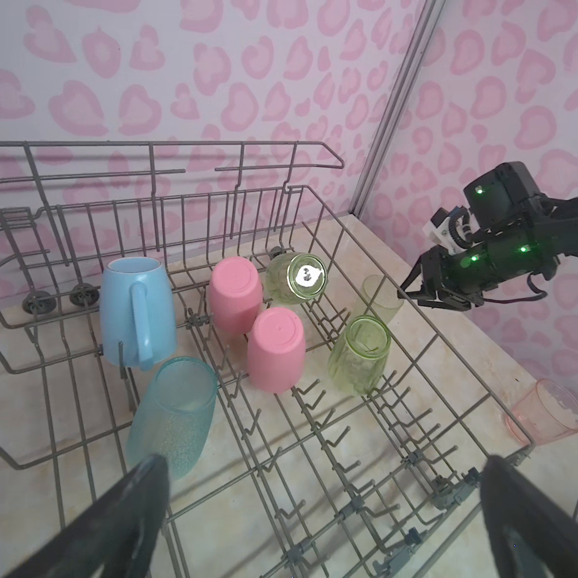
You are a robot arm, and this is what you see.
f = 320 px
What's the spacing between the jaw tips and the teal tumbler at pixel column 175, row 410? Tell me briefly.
approx 232 mm
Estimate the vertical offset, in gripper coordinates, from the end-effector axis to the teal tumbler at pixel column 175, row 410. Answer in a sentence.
It's 128 mm down in the gripper's frame.
